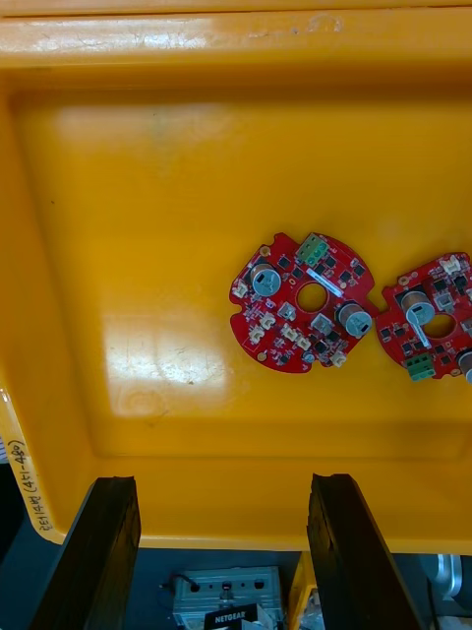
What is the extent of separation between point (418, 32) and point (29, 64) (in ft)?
0.46

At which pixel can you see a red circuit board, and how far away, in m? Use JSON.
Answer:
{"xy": [302, 300], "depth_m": 0.245}

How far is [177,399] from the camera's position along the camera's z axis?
0.29 m

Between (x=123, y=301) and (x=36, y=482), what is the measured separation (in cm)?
13.0

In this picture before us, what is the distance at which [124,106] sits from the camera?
0.666 ft

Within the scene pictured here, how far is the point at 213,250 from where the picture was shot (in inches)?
9.36

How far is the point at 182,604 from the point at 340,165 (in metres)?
2.02

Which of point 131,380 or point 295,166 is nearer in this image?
point 295,166

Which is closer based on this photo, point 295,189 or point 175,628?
point 295,189

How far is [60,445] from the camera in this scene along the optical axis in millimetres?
271

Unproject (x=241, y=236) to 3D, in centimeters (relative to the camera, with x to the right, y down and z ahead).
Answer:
(0.9, -4.1, 23.3)

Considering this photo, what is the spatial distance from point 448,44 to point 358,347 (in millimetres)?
180

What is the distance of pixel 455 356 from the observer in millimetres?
258

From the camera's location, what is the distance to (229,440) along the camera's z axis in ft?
1.02

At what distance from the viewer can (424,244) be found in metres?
0.23

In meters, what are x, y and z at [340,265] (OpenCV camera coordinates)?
(0.069, -0.024, 0.233)

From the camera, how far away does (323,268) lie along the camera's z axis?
0.23 metres

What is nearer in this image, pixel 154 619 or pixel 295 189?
pixel 295 189
